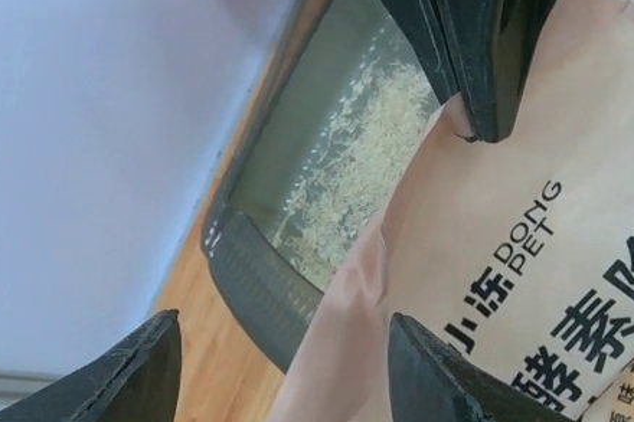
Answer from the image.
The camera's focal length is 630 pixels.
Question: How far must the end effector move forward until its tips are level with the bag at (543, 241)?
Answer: approx. 5.3 centimetres

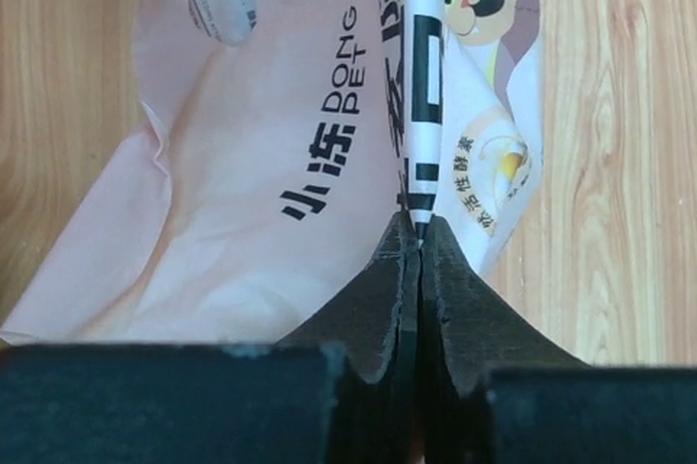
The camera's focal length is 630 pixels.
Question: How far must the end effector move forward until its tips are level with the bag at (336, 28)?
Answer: approx. 5.8 centimetres

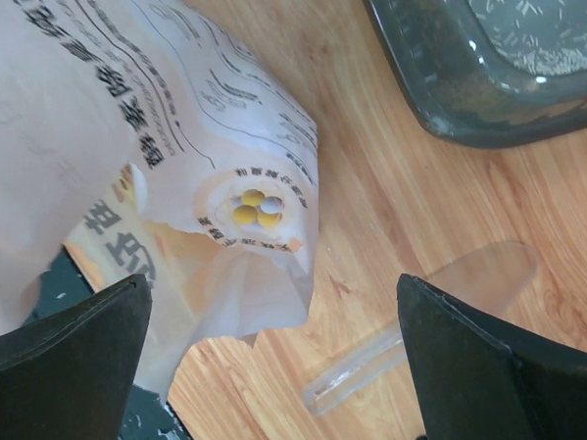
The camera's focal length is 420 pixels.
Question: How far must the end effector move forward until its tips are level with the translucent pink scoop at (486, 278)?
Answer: approx. 11.8 centimetres

